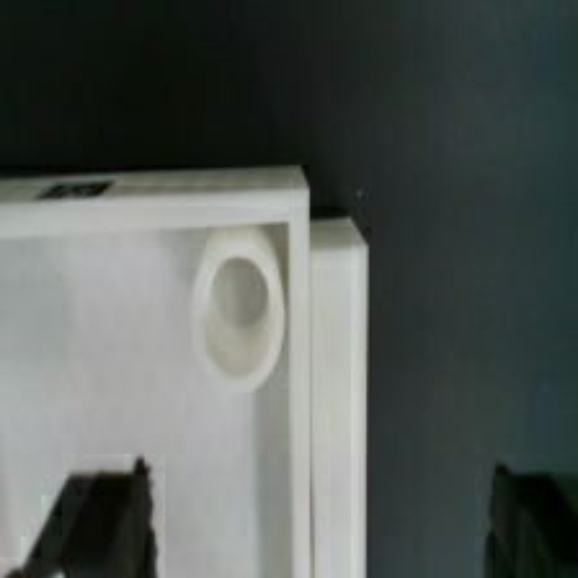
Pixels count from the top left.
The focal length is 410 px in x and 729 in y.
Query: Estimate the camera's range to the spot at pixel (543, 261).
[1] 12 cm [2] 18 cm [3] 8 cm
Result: [2] 18 cm
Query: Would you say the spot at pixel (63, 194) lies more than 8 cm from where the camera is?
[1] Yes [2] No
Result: [1] Yes
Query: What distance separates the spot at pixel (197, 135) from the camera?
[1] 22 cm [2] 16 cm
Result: [2] 16 cm
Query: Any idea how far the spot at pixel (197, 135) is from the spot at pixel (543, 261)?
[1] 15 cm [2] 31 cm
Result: [1] 15 cm
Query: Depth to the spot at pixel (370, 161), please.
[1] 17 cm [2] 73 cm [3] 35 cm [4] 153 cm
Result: [1] 17 cm
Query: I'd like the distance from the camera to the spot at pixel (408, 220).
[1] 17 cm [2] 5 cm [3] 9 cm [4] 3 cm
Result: [1] 17 cm
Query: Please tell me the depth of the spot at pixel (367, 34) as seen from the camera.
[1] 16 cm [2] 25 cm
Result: [1] 16 cm
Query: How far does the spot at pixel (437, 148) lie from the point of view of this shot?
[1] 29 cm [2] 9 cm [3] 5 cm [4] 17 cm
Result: [4] 17 cm
